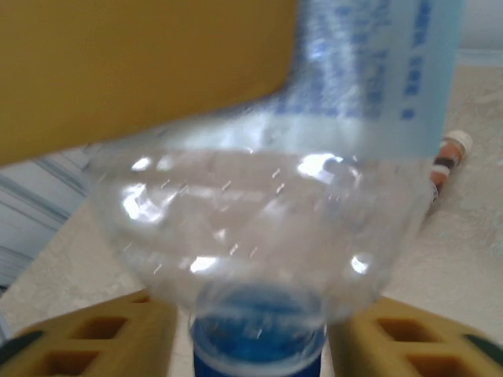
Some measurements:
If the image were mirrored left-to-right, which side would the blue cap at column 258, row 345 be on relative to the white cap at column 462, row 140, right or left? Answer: right
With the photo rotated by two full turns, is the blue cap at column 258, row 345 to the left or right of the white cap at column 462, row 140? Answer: left
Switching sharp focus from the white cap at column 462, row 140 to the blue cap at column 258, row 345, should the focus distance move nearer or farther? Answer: nearer
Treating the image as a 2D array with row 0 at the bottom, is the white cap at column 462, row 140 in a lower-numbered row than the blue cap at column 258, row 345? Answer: no
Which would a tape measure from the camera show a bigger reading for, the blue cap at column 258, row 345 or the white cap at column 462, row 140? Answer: the white cap
